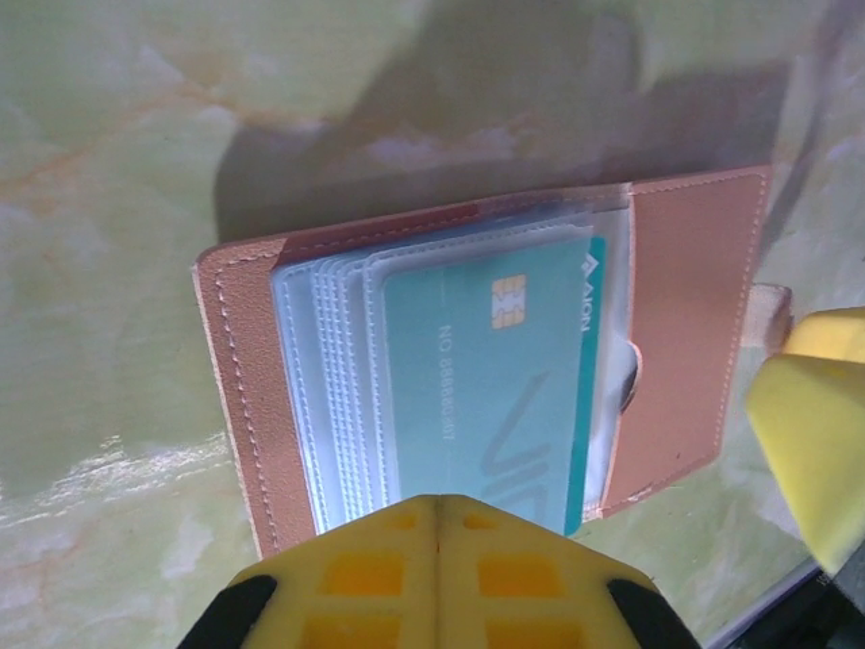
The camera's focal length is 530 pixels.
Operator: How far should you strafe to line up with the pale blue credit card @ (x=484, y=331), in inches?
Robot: right 0.3 inches
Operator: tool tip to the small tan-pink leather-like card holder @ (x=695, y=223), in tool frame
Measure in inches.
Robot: right 2.8 inches, up 1.0 inches, forward 2.9 inches
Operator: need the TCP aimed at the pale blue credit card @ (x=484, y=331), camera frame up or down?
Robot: up
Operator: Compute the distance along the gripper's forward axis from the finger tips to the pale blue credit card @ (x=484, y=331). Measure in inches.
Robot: approx. 0.9 inches
